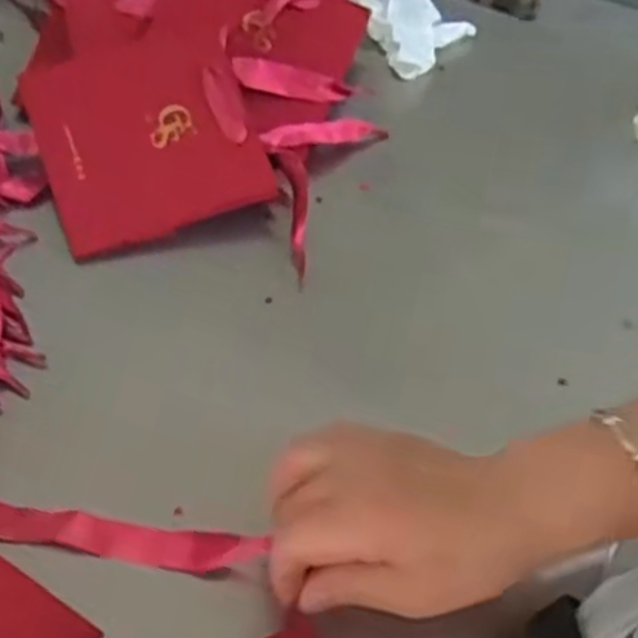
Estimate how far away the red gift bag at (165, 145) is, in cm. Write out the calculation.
Endpoints: (53, 202), (255, 137)
Actual size ≈ 14.4 cm
Size in the image = √((255 − 53)² + (202 − 137)²) = 212 px
Focal length ≈ 870 px
Distance from the camera = focal length × actual size ÷ size in the image = 870 × 14.4 ÷ 212 = 59.1 cm
